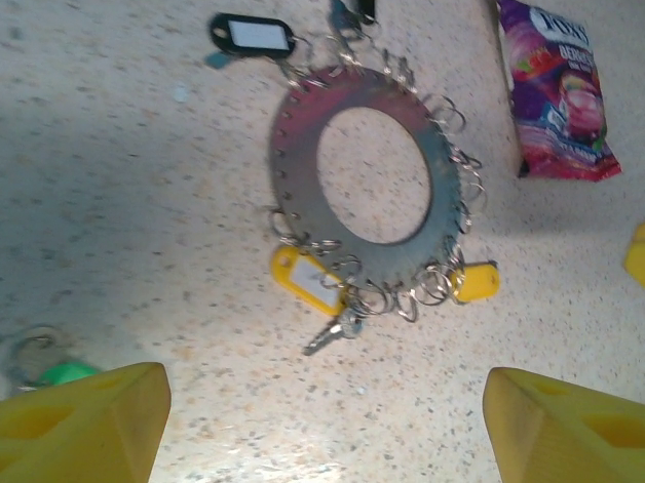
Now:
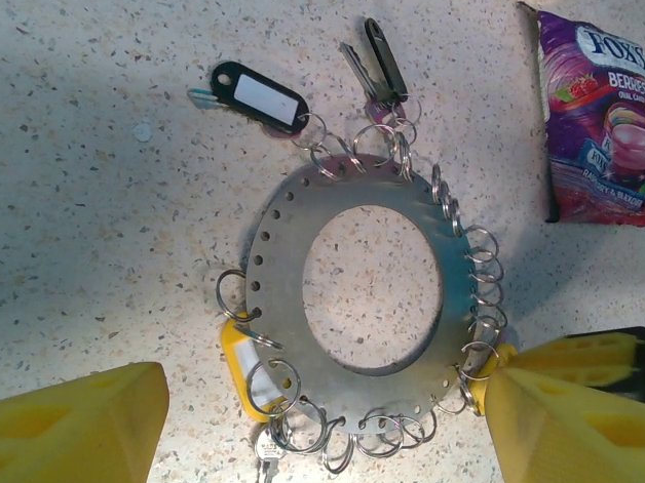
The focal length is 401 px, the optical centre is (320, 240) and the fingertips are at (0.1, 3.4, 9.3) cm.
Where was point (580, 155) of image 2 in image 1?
[542, 116]
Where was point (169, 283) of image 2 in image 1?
[213, 224]
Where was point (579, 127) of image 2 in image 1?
[539, 93]
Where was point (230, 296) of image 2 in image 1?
[263, 236]
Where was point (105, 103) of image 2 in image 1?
[146, 69]
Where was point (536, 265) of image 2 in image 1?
[513, 213]
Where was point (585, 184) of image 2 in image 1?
[548, 141]
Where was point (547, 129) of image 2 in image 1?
[512, 97]
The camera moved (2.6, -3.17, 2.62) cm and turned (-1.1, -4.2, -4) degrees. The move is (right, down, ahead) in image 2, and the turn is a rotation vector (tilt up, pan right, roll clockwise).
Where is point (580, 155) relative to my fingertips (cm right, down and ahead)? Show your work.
Same point in image 1: (542, 116)
Lens distortion: small
Without the rotation = (542, 116) rotated by (1.1, 4.2, 4) degrees = (593, 119)
Shift in y = 119 - 155 = -36 px
Pixels from centre = 119 - 240 = -121 px
Depth = (focal length * move down - pixels from centre * move ahead) / shift = (401 * (-3.17) - (-121) * 2.62) / (-36) = (-1271.17 - (-317.02)) / (-36) = -954.15 / (-36) = 26.5 cm
Right of the camera ≈ 17.4 cm
Down from the camera ≈ -5.7 cm
Offset = (right, down, depth) - fingertips = (17.4, -5.7, 26.5) - (0.1, 3.4, 9.3) = (17.3, -9.1, 17.2) cm
Between the fingers? no
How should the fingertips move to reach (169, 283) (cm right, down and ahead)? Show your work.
Same point in image 1: (213, 224)
Lens distortion: small
Without the rotation = (213, 224) rotated by (1.1, 4.2, 4) degrees = (245, 210)
Shift in x = 245 - 169 = 76 px
Pixels from centre = 245 - 320 = -75 px
Depth = (focal length * move right - pixels from centre * move ahead) / shift = (401 * 2.6 - (-75) * 2.62) / 76 = (1042.6 - (-196.5)) / 76 = 1239.1 / 76 = 16.3 cm
Right of the camera = (x - centre x) * depth / focal length = (169 - 320) * 16.3 / 401 = -6.1 cm
Down from the camera = (y - centre y) * depth / focal length = (283 - 240) * 16.3 / 401 = 1.7 cm
Offset = (right, down, depth) - fingertips = (-6.1, 1.7, 16.3) - (0.1, 3.4, 9.3) = (-6.2, -1.7, 7.0) cm
Between the fingers? no
